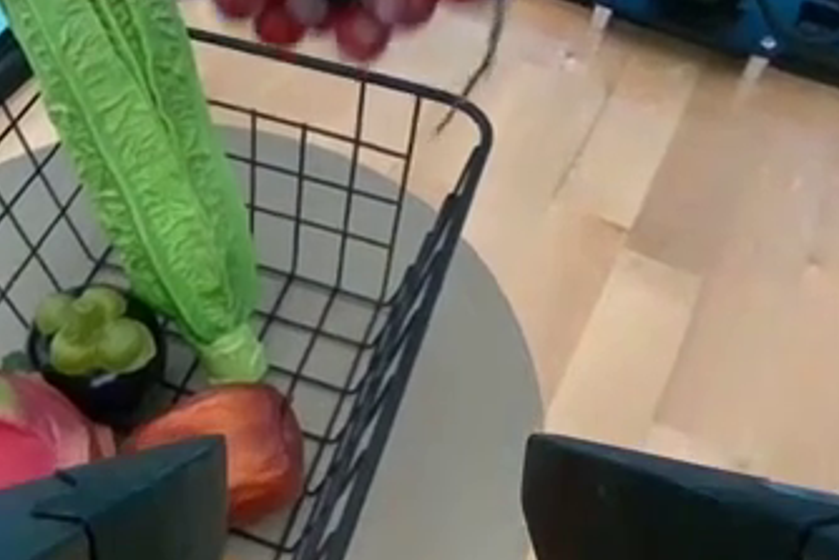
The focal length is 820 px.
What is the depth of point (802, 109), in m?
0.535
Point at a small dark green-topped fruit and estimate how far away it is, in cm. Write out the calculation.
Position in the image: (99, 332)
Opposite edges: (35, 310), (153, 382)
Span in pixels = √((153 - 35)² + (382 - 310)²) = 138 px
Real span ≈ 5.6 cm
Depth = focal length · real span / span in pixels = 820 · 5.6 / 138 = 33.3 cm
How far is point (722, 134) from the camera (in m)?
0.519
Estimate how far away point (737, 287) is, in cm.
44.6
